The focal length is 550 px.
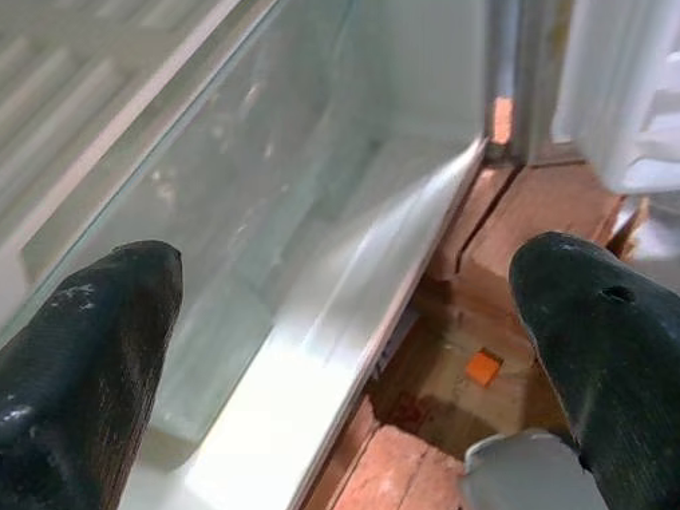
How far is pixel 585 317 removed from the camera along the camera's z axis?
8.0 centimetres

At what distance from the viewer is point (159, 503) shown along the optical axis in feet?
1.152

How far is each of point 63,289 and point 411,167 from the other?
1.514 ft

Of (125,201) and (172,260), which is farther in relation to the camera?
(125,201)

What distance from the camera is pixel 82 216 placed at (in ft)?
0.767

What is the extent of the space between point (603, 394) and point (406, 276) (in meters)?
0.387

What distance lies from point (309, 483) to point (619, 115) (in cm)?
33.8

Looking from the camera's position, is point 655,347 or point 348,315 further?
point 348,315

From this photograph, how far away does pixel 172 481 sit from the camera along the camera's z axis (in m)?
0.375

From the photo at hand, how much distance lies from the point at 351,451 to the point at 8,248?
35.8cm

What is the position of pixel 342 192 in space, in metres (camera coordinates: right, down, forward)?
(0.001, -0.057, 0.496)

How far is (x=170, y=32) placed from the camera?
266mm

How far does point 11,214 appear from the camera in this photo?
0.220 meters

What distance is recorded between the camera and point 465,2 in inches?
15.77

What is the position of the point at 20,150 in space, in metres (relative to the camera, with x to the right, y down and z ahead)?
(-0.144, -0.047, 0.237)

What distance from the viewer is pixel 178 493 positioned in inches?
14.58

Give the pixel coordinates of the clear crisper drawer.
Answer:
[273,186]

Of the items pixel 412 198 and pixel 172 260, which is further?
pixel 412 198
